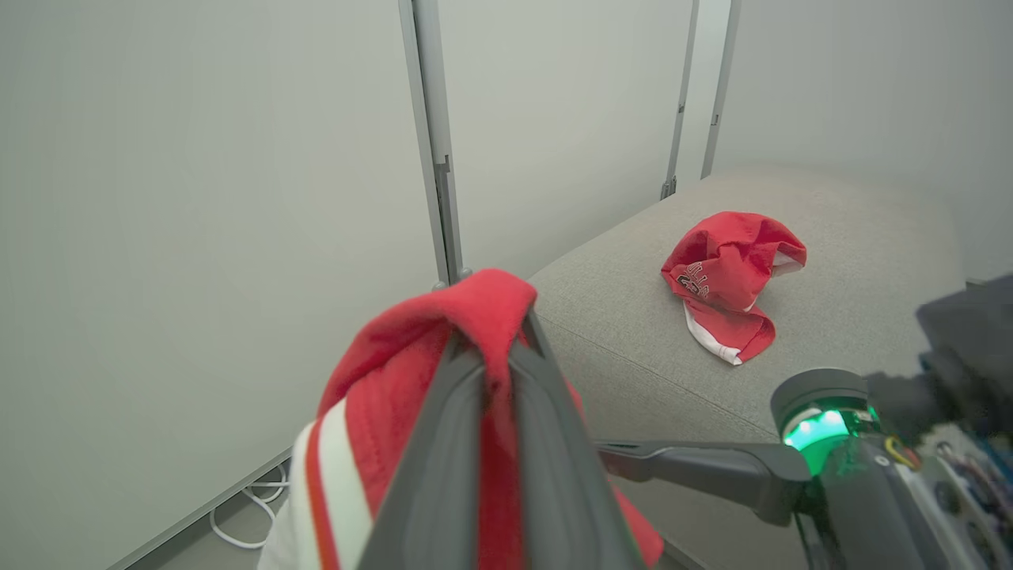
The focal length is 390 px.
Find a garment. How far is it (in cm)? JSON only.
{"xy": [740, 248], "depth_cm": 44.5}
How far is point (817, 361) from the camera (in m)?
0.412
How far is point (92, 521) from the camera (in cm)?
48.7
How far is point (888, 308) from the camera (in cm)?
47.7
